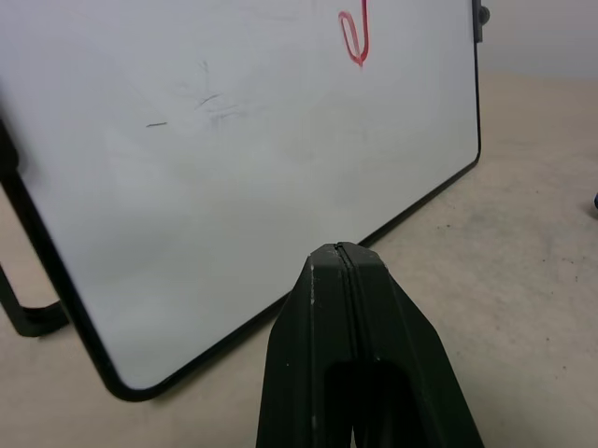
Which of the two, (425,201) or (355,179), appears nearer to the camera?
(355,179)

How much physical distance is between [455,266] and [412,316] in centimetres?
13.6

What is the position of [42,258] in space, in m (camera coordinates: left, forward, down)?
(0.072, 0.102, 0.009)

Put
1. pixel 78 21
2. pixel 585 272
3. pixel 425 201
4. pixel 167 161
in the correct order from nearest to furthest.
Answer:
1. pixel 78 21
2. pixel 167 161
3. pixel 585 272
4. pixel 425 201

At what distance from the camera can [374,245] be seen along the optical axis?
8.33 inches

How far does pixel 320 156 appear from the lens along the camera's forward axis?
0.169 m

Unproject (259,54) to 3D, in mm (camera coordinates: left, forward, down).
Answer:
(15, 140, -66)

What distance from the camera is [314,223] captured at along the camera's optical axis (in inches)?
6.75

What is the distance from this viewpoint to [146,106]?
0.374 feet

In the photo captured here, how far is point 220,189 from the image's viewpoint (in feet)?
0.444

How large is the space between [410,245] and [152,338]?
0.467 ft

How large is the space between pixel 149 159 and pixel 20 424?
0.110 meters

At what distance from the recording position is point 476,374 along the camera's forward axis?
0.439ft

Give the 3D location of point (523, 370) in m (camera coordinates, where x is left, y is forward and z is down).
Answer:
(-0.082, 0.133, 0.053)

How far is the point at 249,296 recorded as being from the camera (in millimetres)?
151

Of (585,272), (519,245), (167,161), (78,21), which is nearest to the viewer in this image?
(78,21)

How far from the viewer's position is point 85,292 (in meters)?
0.109

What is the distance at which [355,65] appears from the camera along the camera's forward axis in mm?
178

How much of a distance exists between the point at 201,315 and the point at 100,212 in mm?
52

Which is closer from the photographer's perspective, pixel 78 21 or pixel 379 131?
pixel 78 21

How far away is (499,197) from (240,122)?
19.4 cm

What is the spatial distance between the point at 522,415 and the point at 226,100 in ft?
0.482

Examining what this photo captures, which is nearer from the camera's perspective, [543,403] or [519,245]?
[543,403]
